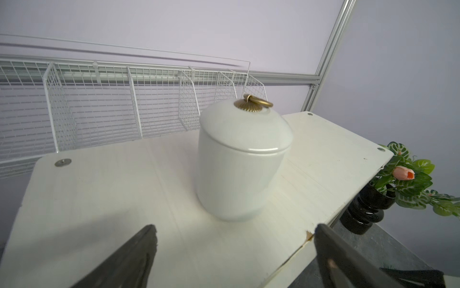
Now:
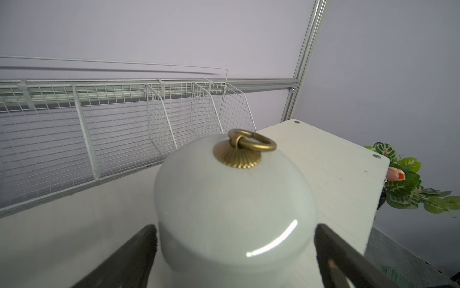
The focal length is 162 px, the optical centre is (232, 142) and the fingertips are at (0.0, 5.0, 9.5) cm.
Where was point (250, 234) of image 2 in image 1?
[251, 140]
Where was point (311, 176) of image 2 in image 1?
[311, 154]
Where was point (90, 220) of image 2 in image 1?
[147, 156]
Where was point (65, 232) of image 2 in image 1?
[133, 160]
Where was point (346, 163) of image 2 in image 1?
[347, 150]
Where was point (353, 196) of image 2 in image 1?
[345, 173]
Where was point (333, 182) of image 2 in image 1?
[330, 161]
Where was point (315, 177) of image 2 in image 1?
[315, 156]
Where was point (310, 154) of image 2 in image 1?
[316, 140]
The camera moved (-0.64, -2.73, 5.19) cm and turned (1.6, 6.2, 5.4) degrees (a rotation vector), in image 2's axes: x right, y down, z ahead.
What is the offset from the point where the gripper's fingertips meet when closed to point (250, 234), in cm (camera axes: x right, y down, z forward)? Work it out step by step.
Match in image 1: (251, 140)
Lens distortion: small
With the camera's turn undone = (251, 140) rotated by (-1.6, -6.2, -5.4) degrees = (233, 144)
Disparity in y = 144 - 234 = -90 px
Pixels from centre = 144 - 142 = 2 px
Depth = (focal length * move down - pixels from centre * move ahead) / disparity = (162 * (-2.73) - 2 * 5.19) / (-90) = (-442.26 - 10.38) / (-90) = -452.64 / (-90) = 5.0 cm
Right of the camera ≈ 0.6 cm
Down from the camera ≈ 2.7 cm
Offset = (right, down, depth) - fingertips = (0.6, 2.7, 5.0) - (0.0, 5.0, 9.5) = (0.6, -2.3, -4.5) cm
Between the fingers? no
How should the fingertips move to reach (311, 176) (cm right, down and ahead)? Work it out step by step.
Match in image 1: (311, 154)
Lens distortion: small
With the camera's turn undone = (311, 154) rotated by (-1.6, -6.2, -5.4) degrees = (291, 152)
Disparity in y = 152 - 176 = -24 px
Pixels from centre = 152 - 142 = 10 px
Depth = (focal length * move down - pixels from centre * move ahead) / disparity = (162 * (-2.73) - 10 * 5.19) / (-24) = (-442.26 - 51.9) / (-24) = -494.16 / (-24) = 20.6 cm
Right of the camera ≈ 10.1 cm
Down from the camera ≈ 4.1 cm
Offset = (right, down, depth) - fingertips = (10.1, 4.1, 20.6) - (0.0, 5.0, 9.5) = (10.1, -0.9, 11.1) cm
Between the fingers? no
